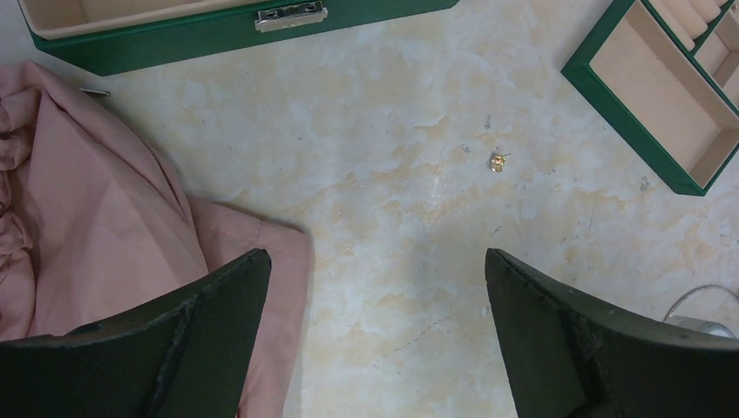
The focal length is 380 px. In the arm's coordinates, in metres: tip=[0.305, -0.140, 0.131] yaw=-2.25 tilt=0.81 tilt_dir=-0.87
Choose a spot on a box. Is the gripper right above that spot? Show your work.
Box: at (114, 37)
Where the gripper would land: (342, 223)
Error right in the image ≈ -0.113 m
Error up in the image ≈ 0.097 m
Image right, in the arm's axes = (cos(yaw), sin(yaw)) = (cos(-2.25), sin(-2.25)) = (-0.628, -0.778)
Image up, in the arm's axes = (-sin(yaw), cos(yaw)) = (0.778, -0.628)
Move = error right * image right + error up * image up = -0.113 * (-0.628, -0.778) + 0.097 * (0.778, -0.628) = (0.146, 0.027) m
Goal = tip + move = (0.305, -0.140) + (0.146, 0.027) = (0.451, -0.113) m
Length of the move = sqrt(0.146^2 + 0.027^2) = 0.148 m
Lined up (within 0.02 m)? 0.148 >= 0.02, so no
